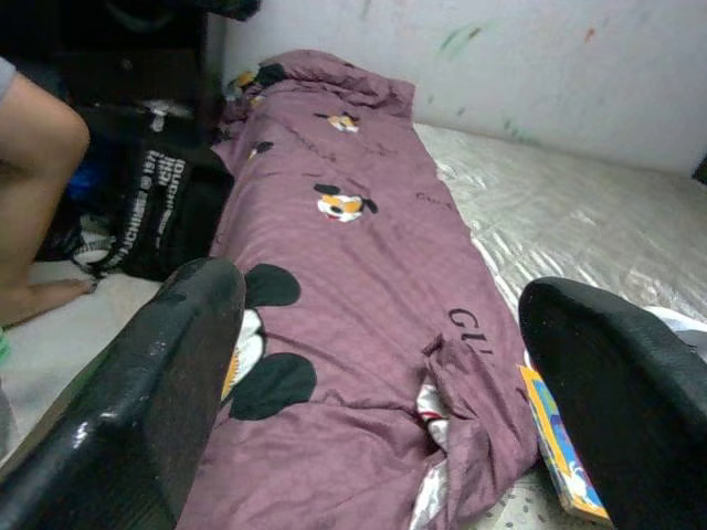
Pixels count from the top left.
<question>Find a purple cartoon-print blanket. Give the pixel, then the depth in m. Answer n/a if you can't see it.</question>
<answer>(343,287), 0.62 metres</answer>
<question>Quick one: pixel (261,77) or pixel (650,391), which is farther out from the camera?</question>
<answer>pixel (261,77)</answer>
<question>What depth does the camera see pixel (69,276) at, in m? Roughly is fine. Digits only.</question>
<answer>1.05</answer>
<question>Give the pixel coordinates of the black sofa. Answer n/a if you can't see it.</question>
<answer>n/a</answer>
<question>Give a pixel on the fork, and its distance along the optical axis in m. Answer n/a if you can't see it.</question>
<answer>n/a</answer>
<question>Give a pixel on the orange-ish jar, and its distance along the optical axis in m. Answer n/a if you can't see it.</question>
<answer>n/a</answer>
